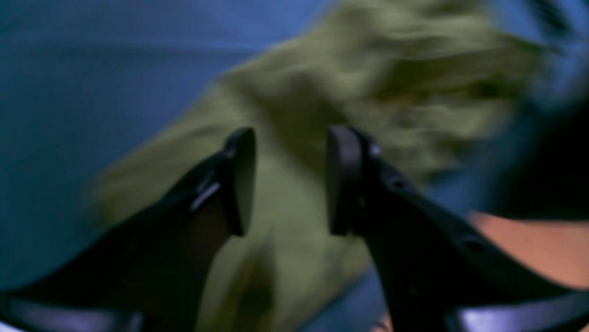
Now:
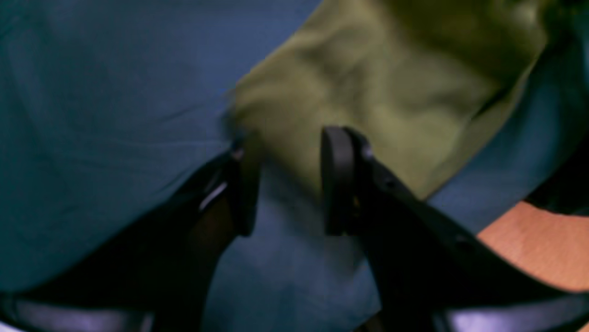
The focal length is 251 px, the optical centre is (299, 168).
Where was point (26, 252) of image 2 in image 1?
out of view
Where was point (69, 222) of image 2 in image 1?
out of view
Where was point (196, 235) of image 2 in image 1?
on the gripper
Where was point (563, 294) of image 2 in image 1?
on the gripper
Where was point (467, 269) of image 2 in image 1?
on the gripper
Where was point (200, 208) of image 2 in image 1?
on the gripper
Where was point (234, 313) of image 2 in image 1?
out of view
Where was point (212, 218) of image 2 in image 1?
on the gripper
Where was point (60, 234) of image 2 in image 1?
out of view
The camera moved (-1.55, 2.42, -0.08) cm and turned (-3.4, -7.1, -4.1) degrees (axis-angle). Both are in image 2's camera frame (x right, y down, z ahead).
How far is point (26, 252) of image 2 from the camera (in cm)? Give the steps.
Match in image 1: out of view, so can't triangulate
Estimated depth ≈ 19.4 cm
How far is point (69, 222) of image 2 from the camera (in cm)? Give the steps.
Match in image 1: out of view, so can't triangulate
Estimated depth ≈ 19.6 cm
